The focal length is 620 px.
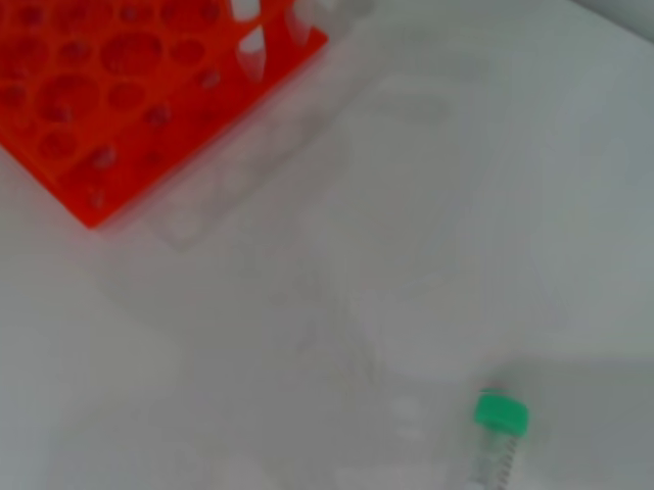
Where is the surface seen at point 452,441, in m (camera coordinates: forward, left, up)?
(0.266, -0.050, -0.083)

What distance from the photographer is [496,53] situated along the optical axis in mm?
369

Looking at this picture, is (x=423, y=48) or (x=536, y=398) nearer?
(x=536, y=398)

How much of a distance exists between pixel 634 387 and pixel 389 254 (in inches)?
4.87

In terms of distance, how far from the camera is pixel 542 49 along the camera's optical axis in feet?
1.22

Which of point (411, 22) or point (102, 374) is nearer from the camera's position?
point (102, 374)

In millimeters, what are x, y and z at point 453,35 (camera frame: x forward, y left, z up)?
(375, -72, 128)

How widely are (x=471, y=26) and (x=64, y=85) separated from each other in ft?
0.77

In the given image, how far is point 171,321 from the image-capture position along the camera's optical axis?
288mm

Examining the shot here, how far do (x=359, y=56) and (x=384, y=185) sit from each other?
0.299 feet

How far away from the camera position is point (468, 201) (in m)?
0.32

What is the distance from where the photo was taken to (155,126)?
322 mm

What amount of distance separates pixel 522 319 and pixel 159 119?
0.21 metres

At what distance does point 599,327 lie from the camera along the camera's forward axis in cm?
29.0

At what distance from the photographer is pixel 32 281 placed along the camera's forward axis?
29.5 centimetres

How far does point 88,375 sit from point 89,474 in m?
0.04

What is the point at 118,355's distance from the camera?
11.02 inches

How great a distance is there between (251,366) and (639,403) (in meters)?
0.17

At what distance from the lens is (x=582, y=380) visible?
0.912 ft

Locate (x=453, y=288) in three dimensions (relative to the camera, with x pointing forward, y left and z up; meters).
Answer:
(0.297, -0.057, -0.020)

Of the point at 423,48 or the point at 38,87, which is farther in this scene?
the point at 423,48
